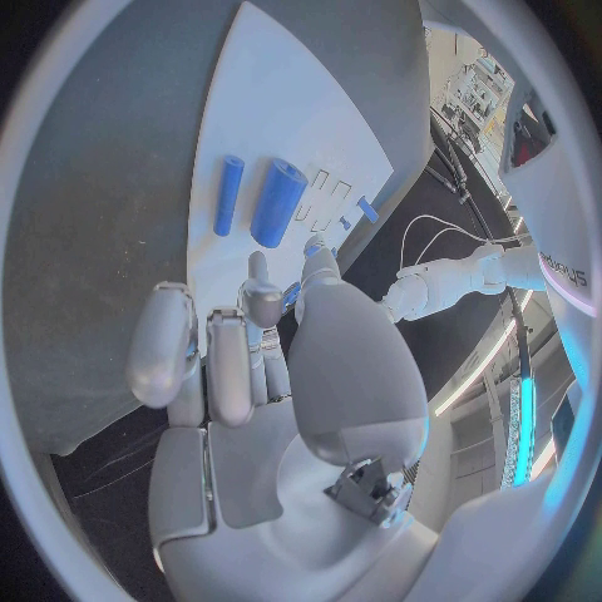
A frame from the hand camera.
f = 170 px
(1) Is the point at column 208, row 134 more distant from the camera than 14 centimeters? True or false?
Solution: false
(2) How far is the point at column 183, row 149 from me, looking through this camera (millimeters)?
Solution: 74 millimeters, roughly.
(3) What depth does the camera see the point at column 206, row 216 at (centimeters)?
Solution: Around 11.7 centimeters.
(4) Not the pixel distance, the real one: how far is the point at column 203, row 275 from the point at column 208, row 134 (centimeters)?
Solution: Roughly 11.1 centimeters in a straight line.
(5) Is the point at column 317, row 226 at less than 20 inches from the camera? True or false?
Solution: true
